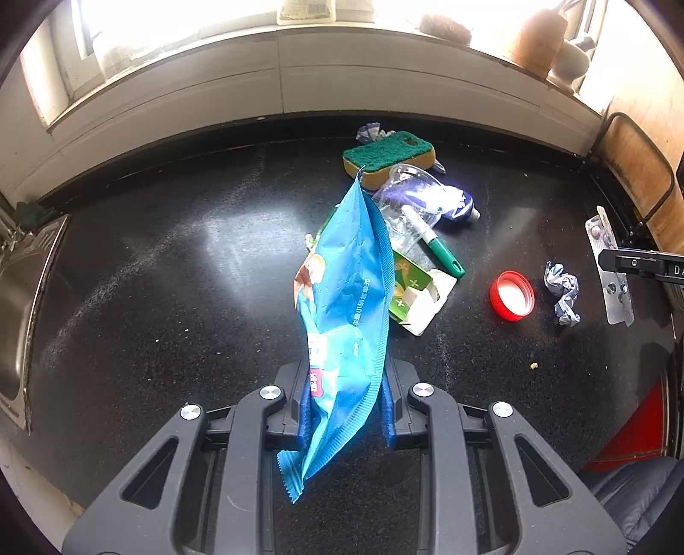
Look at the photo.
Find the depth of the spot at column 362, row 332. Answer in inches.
~3.9 inches
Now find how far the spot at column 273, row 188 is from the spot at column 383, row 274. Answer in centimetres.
~23.4 centimetres
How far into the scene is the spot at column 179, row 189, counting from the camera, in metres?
~0.295 metres
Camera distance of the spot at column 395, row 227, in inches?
~10.6 inches
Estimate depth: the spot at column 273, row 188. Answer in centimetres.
~29.4 centimetres
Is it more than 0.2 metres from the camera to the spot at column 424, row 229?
Yes
